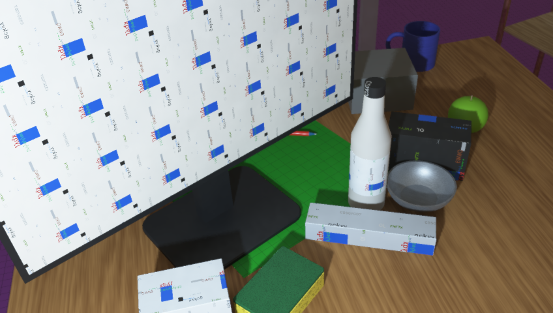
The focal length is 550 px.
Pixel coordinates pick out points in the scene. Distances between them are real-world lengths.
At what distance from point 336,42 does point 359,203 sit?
257mm

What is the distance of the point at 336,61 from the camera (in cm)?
88.4

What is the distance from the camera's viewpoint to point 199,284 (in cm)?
70.9

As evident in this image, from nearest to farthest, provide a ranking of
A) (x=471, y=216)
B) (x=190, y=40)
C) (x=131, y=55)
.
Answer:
(x=131, y=55)
(x=190, y=40)
(x=471, y=216)

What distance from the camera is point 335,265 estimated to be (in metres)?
0.812

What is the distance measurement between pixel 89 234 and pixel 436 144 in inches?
21.82

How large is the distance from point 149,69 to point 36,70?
132 millimetres

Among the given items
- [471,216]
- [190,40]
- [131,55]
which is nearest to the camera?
[131,55]

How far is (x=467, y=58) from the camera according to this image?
1.245 metres

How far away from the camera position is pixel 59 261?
708mm

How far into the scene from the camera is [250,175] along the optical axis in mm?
961

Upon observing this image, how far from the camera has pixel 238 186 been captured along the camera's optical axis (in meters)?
0.940

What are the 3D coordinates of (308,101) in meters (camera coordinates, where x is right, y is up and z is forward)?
(0.051, 0.089, 0.886)

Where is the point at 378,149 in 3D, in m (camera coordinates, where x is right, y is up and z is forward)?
(0.150, 0.010, 0.804)

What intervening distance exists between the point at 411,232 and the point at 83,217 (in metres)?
0.459

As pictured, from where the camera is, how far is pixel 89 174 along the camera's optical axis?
673mm

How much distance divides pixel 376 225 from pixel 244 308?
0.773 feet

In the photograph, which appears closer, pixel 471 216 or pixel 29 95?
pixel 29 95

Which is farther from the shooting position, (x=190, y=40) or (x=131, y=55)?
(x=190, y=40)

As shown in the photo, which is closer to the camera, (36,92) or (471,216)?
(36,92)

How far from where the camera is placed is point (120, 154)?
27.18 inches

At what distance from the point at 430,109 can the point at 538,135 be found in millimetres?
203

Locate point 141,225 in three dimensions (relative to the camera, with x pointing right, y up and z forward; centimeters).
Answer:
(-22.1, -11.3, 89.5)
